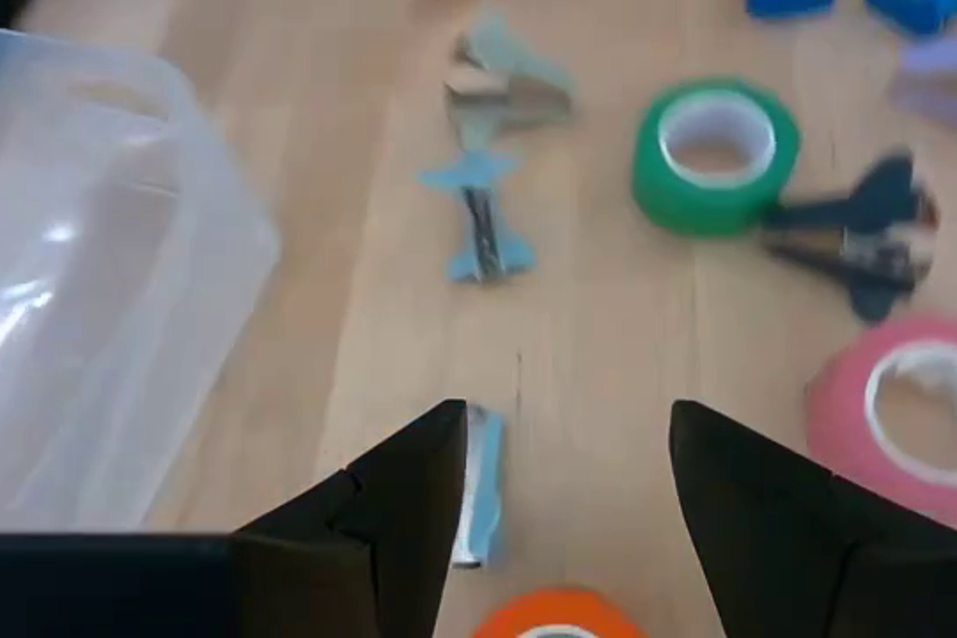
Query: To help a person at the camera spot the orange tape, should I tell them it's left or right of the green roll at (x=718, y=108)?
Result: Left.
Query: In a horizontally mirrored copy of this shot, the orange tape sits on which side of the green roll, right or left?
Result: Right.
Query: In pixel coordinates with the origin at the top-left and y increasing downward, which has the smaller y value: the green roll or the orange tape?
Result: The green roll.
